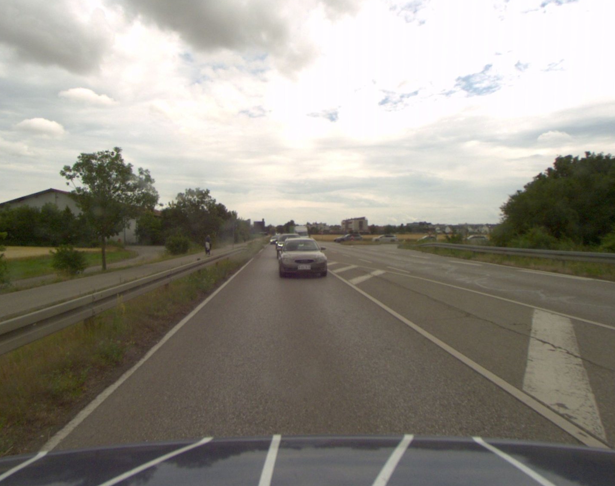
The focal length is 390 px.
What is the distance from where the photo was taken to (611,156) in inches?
1518

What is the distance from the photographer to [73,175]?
1895 centimetres

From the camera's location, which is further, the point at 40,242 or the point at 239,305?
the point at 40,242

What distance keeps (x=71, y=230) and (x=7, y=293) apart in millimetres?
48772

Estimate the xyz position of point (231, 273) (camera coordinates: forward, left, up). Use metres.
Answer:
(15.95, 3.22, -1.28)

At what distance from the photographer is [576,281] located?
12416 millimetres

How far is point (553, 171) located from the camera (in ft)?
135

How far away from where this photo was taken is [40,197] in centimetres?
6616

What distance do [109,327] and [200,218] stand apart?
4845 centimetres

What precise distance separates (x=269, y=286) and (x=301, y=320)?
17.0 ft

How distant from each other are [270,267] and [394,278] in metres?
7.40

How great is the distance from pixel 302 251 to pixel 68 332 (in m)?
12.8

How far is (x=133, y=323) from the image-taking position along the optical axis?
643 centimetres

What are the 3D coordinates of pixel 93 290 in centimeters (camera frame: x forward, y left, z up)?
(1246, 722, -160)

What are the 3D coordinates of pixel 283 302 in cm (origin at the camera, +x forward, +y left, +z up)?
(955, 66, -145)

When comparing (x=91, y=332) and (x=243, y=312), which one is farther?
(x=243, y=312)

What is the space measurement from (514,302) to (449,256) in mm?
16240

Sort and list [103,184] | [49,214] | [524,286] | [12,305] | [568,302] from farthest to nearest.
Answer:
[49,214] > [103,184] > [524,286] > [12,305] > [568,302]

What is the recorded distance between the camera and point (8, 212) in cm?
5457

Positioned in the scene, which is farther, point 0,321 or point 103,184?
point 103,184

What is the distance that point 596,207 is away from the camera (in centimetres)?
2828

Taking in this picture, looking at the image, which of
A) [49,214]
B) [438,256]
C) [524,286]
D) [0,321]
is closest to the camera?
[0,321]

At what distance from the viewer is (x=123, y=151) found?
20.3 meters
